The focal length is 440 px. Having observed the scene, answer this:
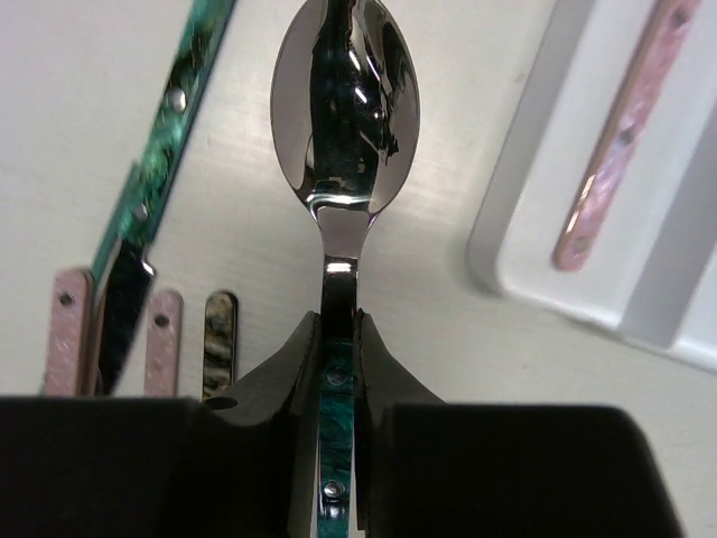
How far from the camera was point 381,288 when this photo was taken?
19.0 cm

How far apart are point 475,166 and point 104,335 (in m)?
0.170

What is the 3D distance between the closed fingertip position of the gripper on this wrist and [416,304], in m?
0.053

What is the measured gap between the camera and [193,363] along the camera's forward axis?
0.190 meters

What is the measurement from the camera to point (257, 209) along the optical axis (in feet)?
0.592

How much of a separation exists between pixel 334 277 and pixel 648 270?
14.3 centimetres

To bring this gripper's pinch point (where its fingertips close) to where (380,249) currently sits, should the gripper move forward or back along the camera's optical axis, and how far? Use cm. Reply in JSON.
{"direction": "forward", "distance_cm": 3.7}

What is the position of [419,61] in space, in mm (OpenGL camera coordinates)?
(24, 86, -174)

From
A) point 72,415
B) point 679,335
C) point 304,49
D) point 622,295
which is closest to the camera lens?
point 72,415

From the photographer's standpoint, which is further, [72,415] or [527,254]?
[527,254]

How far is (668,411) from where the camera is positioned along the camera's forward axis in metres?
0.209

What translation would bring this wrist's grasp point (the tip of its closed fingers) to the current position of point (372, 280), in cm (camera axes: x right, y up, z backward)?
(1.2, 1.4, -3.9)

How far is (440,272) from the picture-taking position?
190 millimetres

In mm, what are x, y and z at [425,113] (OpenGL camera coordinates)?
(27, 66, -178)

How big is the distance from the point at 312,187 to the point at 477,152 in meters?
0.083

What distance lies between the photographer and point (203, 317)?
0.187 m

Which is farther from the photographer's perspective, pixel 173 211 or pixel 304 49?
pixel 173 211

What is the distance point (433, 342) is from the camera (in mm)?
195

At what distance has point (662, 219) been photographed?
0.612 ft

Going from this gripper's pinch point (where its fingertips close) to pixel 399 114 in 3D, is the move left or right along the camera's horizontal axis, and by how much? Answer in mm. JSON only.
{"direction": "right", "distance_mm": 18}

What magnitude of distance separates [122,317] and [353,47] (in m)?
0.140

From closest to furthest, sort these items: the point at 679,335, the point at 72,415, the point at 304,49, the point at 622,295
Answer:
the point at 72,415, the point at 304,49, the point at 679,335, the point at 622,295

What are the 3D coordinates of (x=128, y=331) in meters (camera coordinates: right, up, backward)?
(-0.097, -0.023, -0.183)

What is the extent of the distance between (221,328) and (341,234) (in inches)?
3.03

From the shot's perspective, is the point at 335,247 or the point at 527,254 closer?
the point at 335,247

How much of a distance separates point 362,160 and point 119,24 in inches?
4.55

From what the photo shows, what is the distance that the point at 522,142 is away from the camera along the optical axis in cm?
18.0
